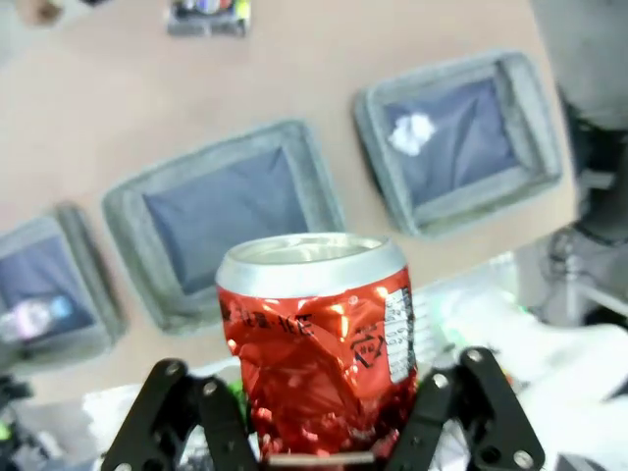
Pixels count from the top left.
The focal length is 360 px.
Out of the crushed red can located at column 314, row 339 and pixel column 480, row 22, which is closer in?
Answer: The crushed red can located at column 314, row 339 is closer to the camera.
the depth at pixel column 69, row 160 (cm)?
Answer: I'd estimate 44.0 centimeters.
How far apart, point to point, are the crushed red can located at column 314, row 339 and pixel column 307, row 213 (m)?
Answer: Estimated: 0.423 meters.
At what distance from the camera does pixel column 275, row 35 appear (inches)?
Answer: Around 17.4 inches.
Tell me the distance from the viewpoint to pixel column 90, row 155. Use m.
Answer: The camera is 0.445 meters from pixel column 90, row 155.
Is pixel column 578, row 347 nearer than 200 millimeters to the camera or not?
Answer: no
